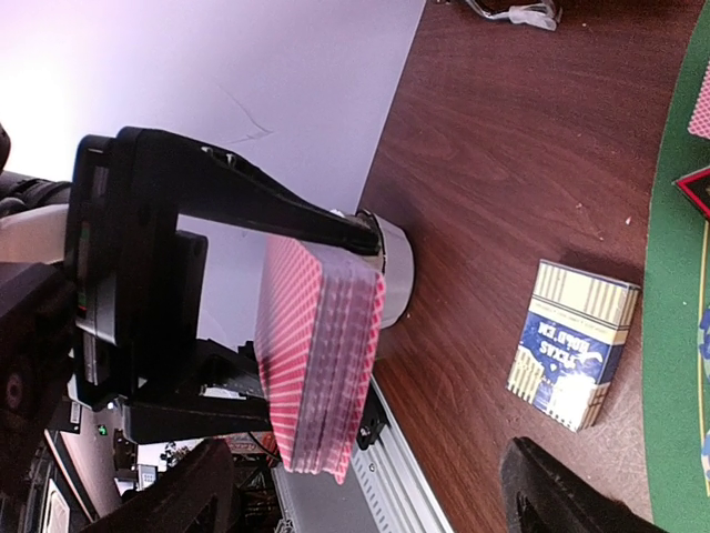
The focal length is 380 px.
Pixel <546, 436> has a depth from the camera of 8.5 inches.
The difference in camera distance, pixel <198, 193> minus pixel <555, 463>, is 1.1 inches.
The distance between the lens and pixel <668, 146> is 6.1 inches.
For pixel <302, 420> versus pixel <243, 424>, the deeper object is pixel <243, 424>.
In camera coordinates, pixel <183, 172> has a depth of 3.9 inches.
The real-world distance between pixel <198, 193> and pixel <243, 424> is approximately 3.1 inches.
Straight-line distance, pixel <546, 436> to pixel <668, 146>: 7.8 inches.
